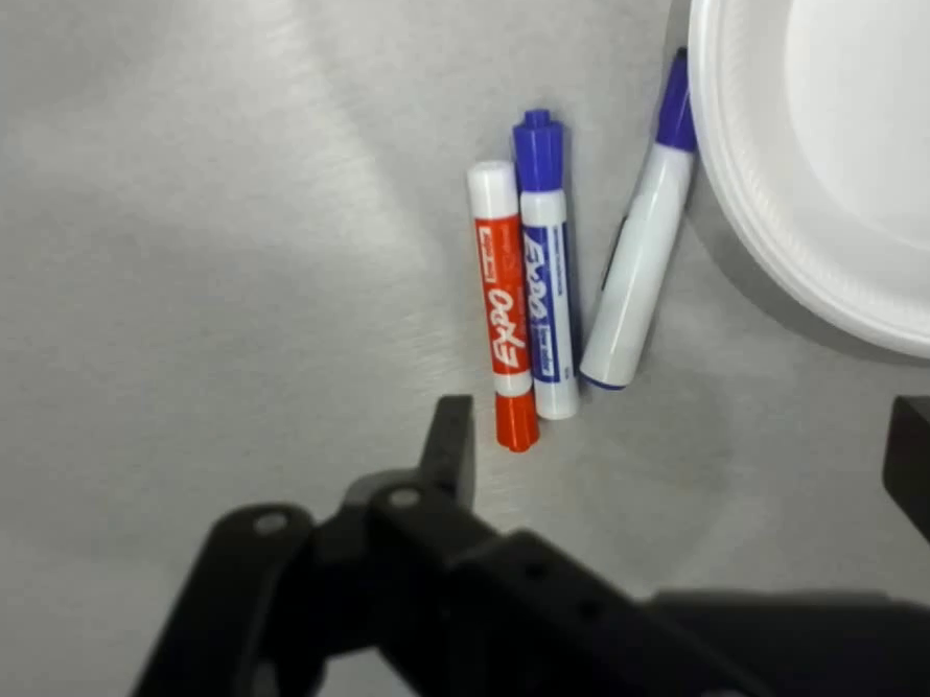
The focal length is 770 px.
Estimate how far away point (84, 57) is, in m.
0.288
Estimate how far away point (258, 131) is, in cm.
29.5
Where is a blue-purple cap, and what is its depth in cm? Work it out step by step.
Position in the image: (537, 136)
Edges: (538, 109), (538, 191)
Size in pixels = 191 - 109 = 82 px
Real size: about 2.9 cm
Distance = focal length * real size / size in pixels = 770 * 2.9 / 82 = 27.2 cm
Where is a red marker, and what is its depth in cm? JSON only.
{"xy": [490, 178], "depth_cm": 27.9}
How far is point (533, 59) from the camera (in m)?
0.278
